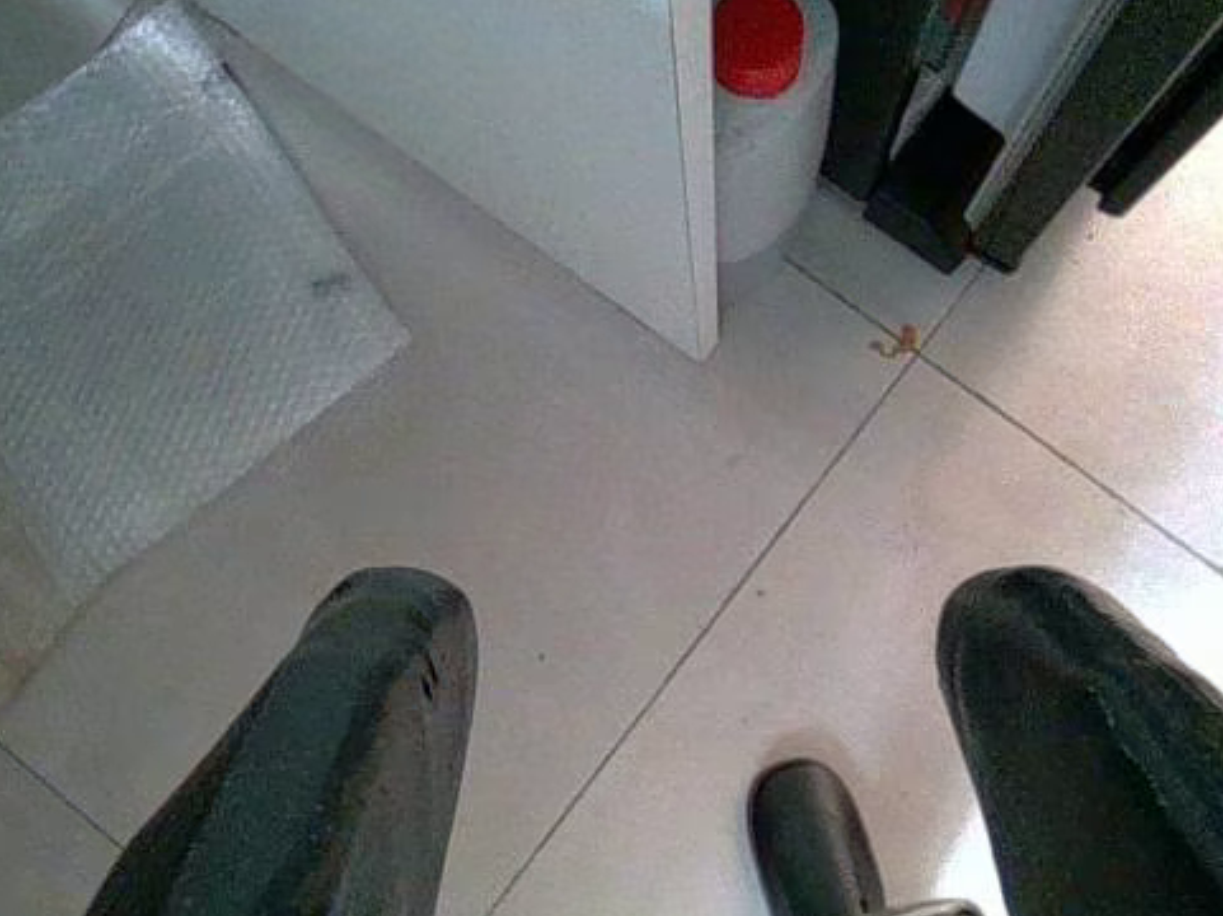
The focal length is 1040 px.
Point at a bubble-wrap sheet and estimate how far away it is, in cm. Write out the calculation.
Location: (123, 293)
Edges: (2, 121), (243, 470)
Apparent size = sqrt((243 - 2)^2 + (470 - 121)^2) = 424 px
Physical size ≈ 29.3 cm
Depth = focal length * physical size / apparent size = 1040 * 29.3 / 424 = 71.9 cm
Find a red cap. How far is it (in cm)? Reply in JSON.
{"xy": [756, 19], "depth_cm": 42.8}
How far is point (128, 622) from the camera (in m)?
0.680
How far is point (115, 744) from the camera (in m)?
0.678
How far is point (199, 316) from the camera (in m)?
0.680
